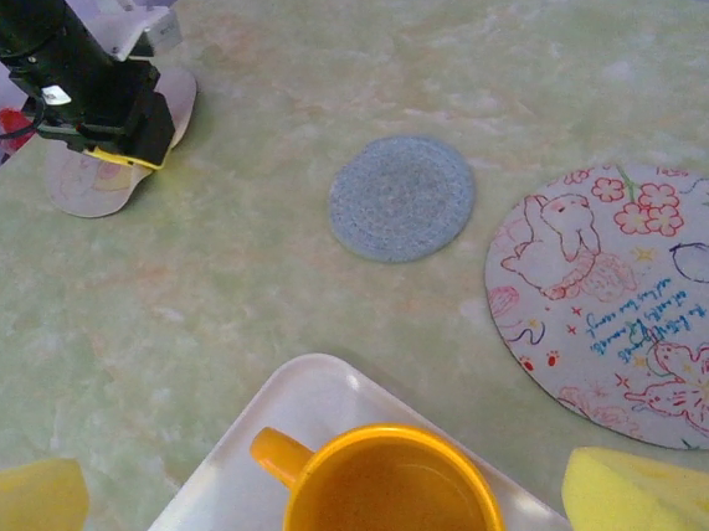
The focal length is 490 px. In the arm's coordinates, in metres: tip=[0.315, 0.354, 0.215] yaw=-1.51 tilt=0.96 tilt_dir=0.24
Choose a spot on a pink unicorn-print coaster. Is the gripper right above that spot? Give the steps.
Pink unicorn-print coaster: pixel (90, 189)
Spot straight below the gripper: (416, 523)
Gap right in the image ≈ -0.266 m
Gap up in the image ≈ 0.287 m
Image right, in the arm's axes = (cos(yaw), sin(yaw)) = (cos(-1.51), sin(-1.51)) = (0.061, -0.998)
Image up, in the arm's axes = (-sin(yaw), cos(yaw)) = (0.998, 0.061)
Move = gap right * image right + gap up * image up = -0.266 * (0.061, -0.998) + 0.287 * (0.998, 0.061) = (0.270, 0.283) m
Target = tip + move = (0.315, 0.354) + (0.270, 0.283) = (0.585, 0.637) m
Distance to move = sqrt(0.270^2 + 0.283^2) = 0.391 m
Lined up (within 0.02 m)? 0.391 >= 0.02, so no
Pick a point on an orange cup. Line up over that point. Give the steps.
Orange cup: pixel (392, 516)
Spot straight below the gripper: (416, 523)
Gap right in the image ≈ -0.013 m
Gap up in the image ≈ 0.004 m
Image right, in the arm's axes = (cos(yaw), sin(yaw)) = (cos(-1.51), sin(-1.51)) = (0.061, -0.998)
Image up, in the arm's axes = (-sin(yaw), cos(yaw)) = (0.998, 0.061)
Move = gap right * image right + gap up * image up = -0.013 * (0.061, -0.998) + 0.004 * (0.998, 0.061) = (0.003, 0.013) m
Target = tip + move = (0.315, 0.354) + (0.003, 0.013) = (0.318, 0.367) m
Distance to move = sqrt(0.003^2 + 0.013^2) = 0.013 m
Lined up already (within 0.02 m)? 0.013 < 0.02, so yes
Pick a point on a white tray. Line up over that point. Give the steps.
White tray: pixel (214, 511)
Spot straight below the gripper: (416, 523)
Gap right in the image ≈ -0.120 m
Gap up in the image ≈ 0.010 m
Image right, in the arm's axes = (cos(yaw), sin(yaw)) = (cos(-1.51), sin(-1.51)) = (0.061, -0.998)
Image up, in the arm's axes = (-sin(yaw), cos(yaw)) = (0.998, 0.061)
Move = gap right * image right + gap up * image up = -0.120 * (0.061, -0.998) + 0.010 * (0.998, 0.061) = (0.003, 0.120) m
Target = tip + move = (0.315, 0.354) + (0.003, 0.120) = (0.318, 0.474) m
Distance to move = sqrt(0.003^2 + 0.120^2) = 0.120 m
Lined up already (within 0.02 m)? 0.120 >= 0.02, so no
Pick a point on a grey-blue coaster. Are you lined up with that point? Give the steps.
Grey-blue coaster: pixel (401, 197)
Spot straight below the gripper: (416, 523)
Gap right in the image ≈ 0.014 m (measured in the arm's xy plane; from this camera angle, the point appears left of the landing spot)
Gap up in the image ≈ 0.212 m
Image right, in the arm's axes = (cos(yaw), sin(yaw)) = (cos(-1.51), sin(-1.51)) = (0.061, -0.998)
Image up, in the arm's axes = (-sin(yaw), cos(yaw)) = (0.998, 0.061)
Move = gap right * image right + gap up * image up = 0.014 * (0.061, -0.998) + 0.212 * (0.998, 0.061) = (0.212, -0.001) m
Target = tip + move = (0.315, 0.354) + (0.212, -0.001) = (0.527, 0.353) m
Distance to move = sqrt(0.212^2 + (-0.001)^2) = 0.212 m
Lined up (within 0.02 m)? 0.212 >= 0.02, so no
